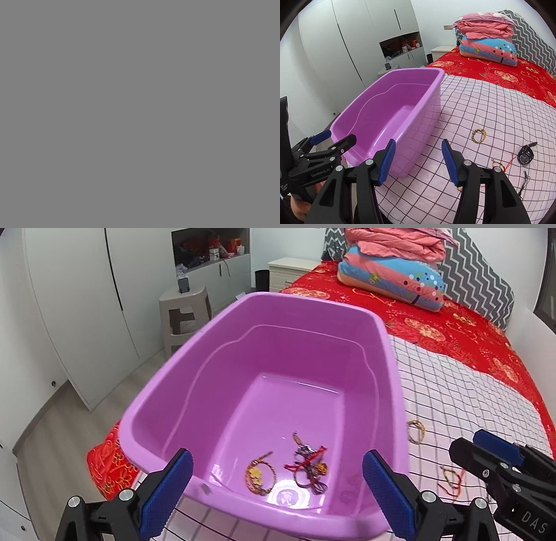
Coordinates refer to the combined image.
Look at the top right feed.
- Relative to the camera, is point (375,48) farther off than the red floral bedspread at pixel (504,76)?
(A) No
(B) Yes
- B
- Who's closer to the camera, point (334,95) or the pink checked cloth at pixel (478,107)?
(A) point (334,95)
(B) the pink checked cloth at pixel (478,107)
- B
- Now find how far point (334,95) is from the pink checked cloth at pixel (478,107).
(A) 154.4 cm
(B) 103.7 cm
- A
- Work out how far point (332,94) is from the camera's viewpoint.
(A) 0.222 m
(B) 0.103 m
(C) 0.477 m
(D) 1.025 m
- D
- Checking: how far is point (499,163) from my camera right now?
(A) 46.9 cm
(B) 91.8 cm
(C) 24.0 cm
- C
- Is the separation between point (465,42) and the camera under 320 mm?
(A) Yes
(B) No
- B
